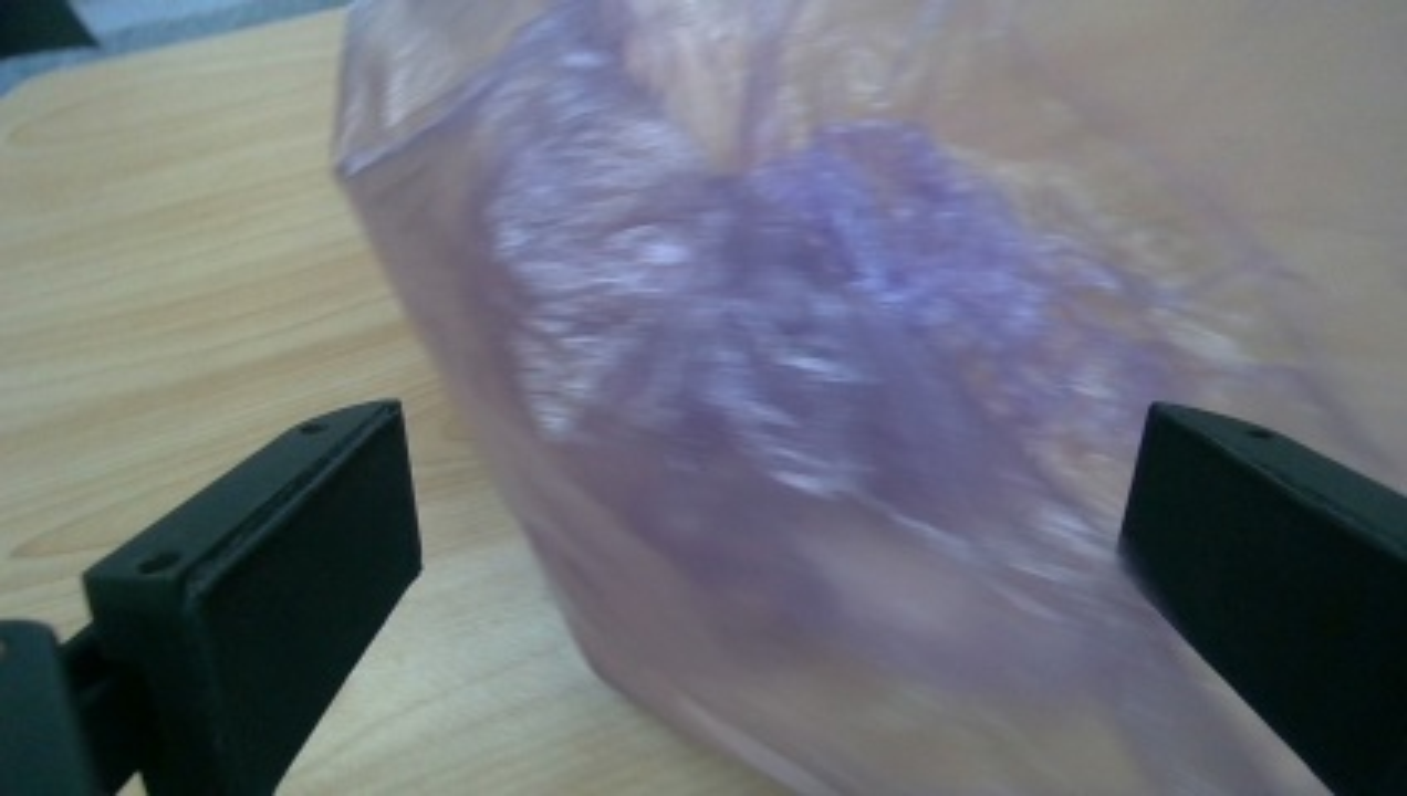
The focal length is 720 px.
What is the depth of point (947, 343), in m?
0.213
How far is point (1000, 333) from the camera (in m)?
0.215
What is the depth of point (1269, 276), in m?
0.223
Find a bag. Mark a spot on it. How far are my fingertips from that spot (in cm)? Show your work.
Where the fingertips would meet: at (765, 446), depth ~ 11.4 cm
Bag: at (817, 260), depth ~ 22.8 cm
Ahead = object depth - fingertip depth = 22.8 - 11.4 = 11.4 cm
Right of the fingertips ~ 2.6 cm
Down from the fingertips ~ -5.1 cm
Distance = sqrt(ahead**2 + right**2 + down**2) = sqrt(11.4**2 + 2.6**2 + (-5.1)**2) = 12.8 cm
